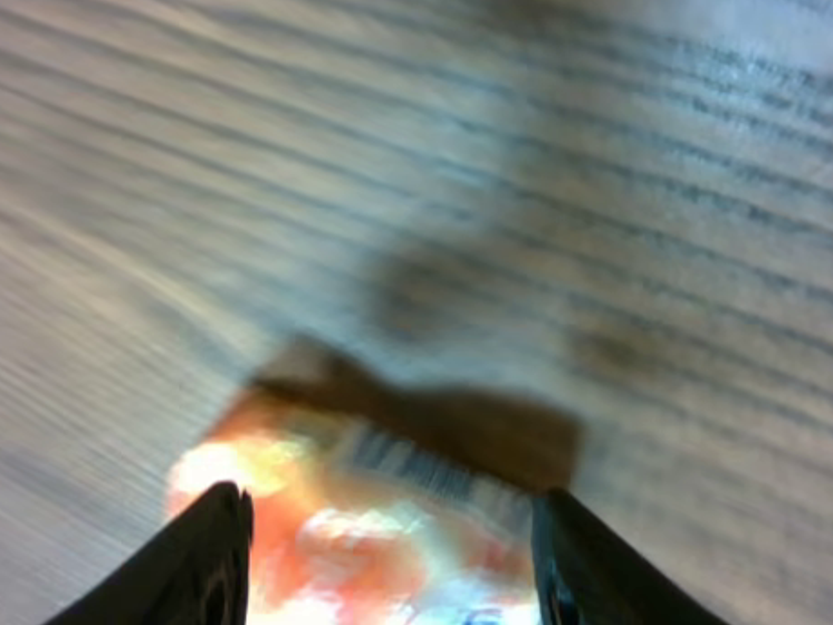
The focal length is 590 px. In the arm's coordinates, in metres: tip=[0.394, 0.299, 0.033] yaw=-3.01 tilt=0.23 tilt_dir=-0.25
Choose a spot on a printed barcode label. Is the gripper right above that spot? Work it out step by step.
Printed barcode label: pixel (377, 455)
Going straight down, the gripper lands at: (438, 412)
Gap right in the image ≈ -0.012 m
Gap up in the image ≈ -0.008 m
Image right, in the arm's axes = (cos(yaw), sin(yaw)) = (cos(-3.01), sin(-3.01)) = (-0.991, -0.131)
Image up, in the arm's axes = (-sin(yaw), cos(yaw)) = (0.131, -0.991)
Move = gap right × image right + gap up × image up = -0.012 × (-0.991, -0.131) + (-0.008) × (0.131, -0.991) = (0.011, 0.009) m
Target = tip + move = (0.394, 0.299) + (0.011, 0.009) = (0.405, 0.308) m
Distance to move = √(0.011² + 0.009²) = 0.014 m
Lined up (within 0.02 m)? 0.014 < 0.02, so yes
